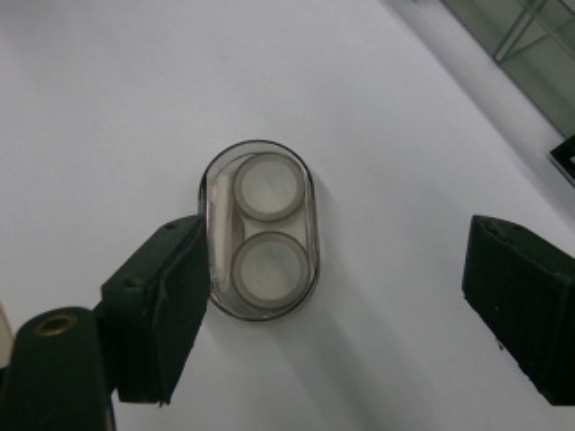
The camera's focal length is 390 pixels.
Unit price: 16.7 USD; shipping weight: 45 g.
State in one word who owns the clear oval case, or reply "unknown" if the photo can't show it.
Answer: Unknown
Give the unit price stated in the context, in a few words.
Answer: 16.7 USD
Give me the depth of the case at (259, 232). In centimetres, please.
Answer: 14 centimeters
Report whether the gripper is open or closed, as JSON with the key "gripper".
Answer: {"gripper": "open"}
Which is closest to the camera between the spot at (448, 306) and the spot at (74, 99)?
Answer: the spot at (448, 306)
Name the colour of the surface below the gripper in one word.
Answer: White
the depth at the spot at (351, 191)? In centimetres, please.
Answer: 16 centimeters
